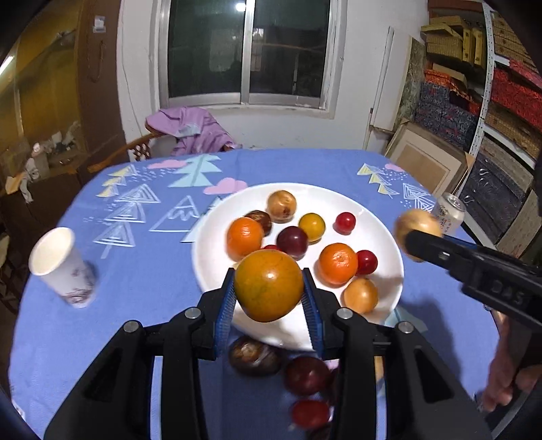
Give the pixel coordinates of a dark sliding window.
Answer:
(249,51)

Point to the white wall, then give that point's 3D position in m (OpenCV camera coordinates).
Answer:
[356, 85], at (0.579, -0.907, 1.059)

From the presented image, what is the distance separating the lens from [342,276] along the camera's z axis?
0.206m

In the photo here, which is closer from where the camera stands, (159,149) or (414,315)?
(414,315)

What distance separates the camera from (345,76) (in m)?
1.023

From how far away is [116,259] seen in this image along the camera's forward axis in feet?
0.763

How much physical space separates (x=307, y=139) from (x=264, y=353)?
1353 mm

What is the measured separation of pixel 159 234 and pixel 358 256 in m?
0.271

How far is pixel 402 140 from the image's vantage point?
1.146 meters

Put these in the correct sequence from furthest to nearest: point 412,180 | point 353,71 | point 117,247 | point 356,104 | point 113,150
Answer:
point 356,104 > point 353,71 > point 113,150 > point 412,180 > point 117,247

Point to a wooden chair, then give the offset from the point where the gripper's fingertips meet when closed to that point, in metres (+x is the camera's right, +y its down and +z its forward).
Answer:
(136, 149), offset (-0.655, -0.401, 0.708)

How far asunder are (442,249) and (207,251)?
0.727 ft

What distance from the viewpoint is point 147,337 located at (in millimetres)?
62

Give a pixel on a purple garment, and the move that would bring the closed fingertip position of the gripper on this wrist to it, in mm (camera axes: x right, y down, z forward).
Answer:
(193, 130), offset (-344, -464, 727)

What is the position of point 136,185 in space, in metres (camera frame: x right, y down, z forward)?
(-0.274, -0.079, 0.369)

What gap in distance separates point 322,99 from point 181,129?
949 mm

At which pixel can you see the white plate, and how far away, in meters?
[383, 237], 0.262 meters

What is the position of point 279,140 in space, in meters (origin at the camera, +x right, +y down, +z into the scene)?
(0.076, -0.539, 1.280)

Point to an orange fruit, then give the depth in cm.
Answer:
(269,284), 9.4 cm

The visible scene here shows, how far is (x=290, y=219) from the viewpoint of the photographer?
1.008 ft

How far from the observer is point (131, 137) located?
105.4cm

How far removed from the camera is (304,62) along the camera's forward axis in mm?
1048

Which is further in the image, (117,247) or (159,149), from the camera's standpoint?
(159,149)
